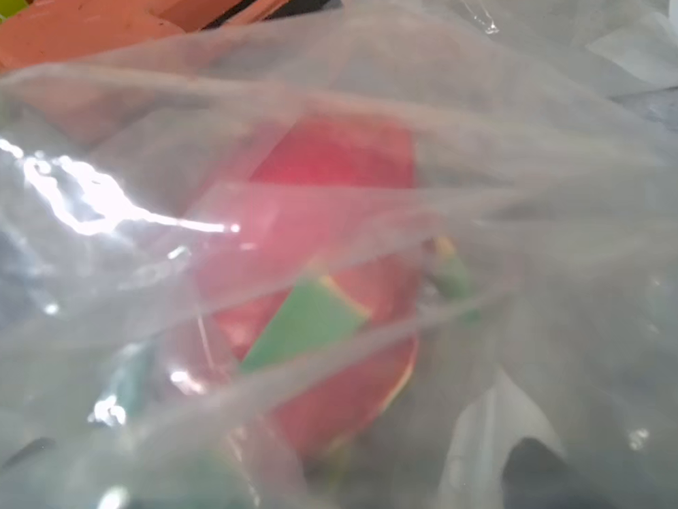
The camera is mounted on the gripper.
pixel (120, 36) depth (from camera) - 0.267 m
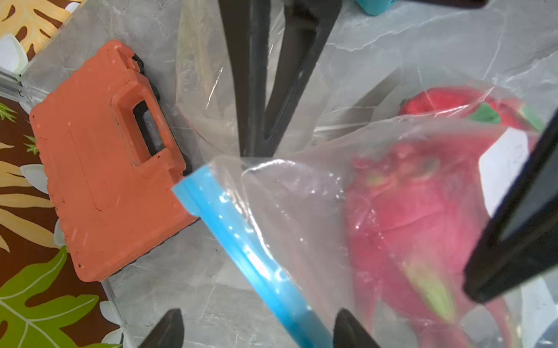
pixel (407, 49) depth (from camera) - 0.322 m
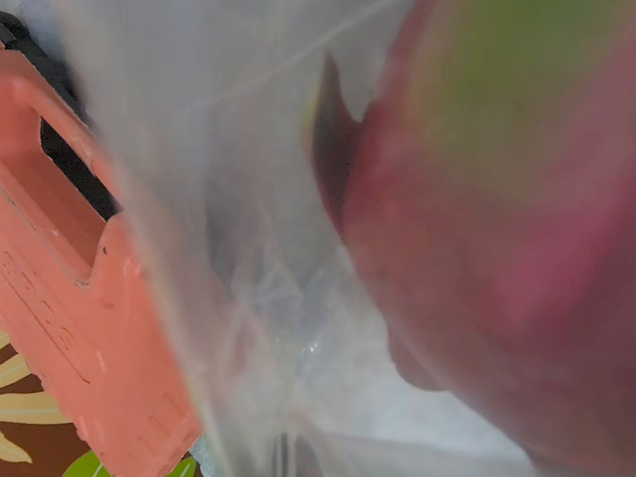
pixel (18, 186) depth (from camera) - 0.184 m
